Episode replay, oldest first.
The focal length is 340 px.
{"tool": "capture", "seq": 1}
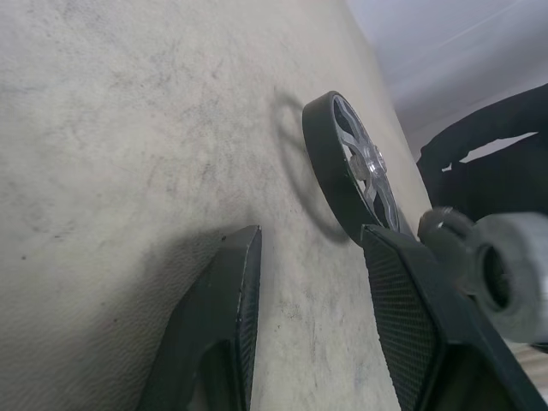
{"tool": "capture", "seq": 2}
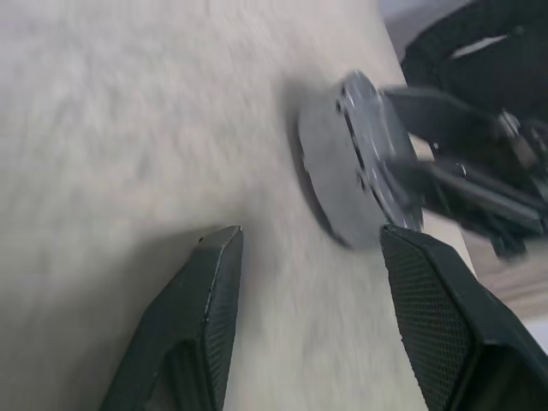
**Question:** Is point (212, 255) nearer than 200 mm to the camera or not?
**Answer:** yes

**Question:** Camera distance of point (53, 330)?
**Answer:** roughly 63 mm

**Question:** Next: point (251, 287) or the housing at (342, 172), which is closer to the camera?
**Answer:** point (251, 287)

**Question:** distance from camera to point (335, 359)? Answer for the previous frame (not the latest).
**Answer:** roughly 132 mm

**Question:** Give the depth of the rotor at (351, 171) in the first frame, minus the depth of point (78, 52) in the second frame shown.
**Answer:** 69 mm

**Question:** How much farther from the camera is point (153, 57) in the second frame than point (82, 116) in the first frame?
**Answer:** 30 mm

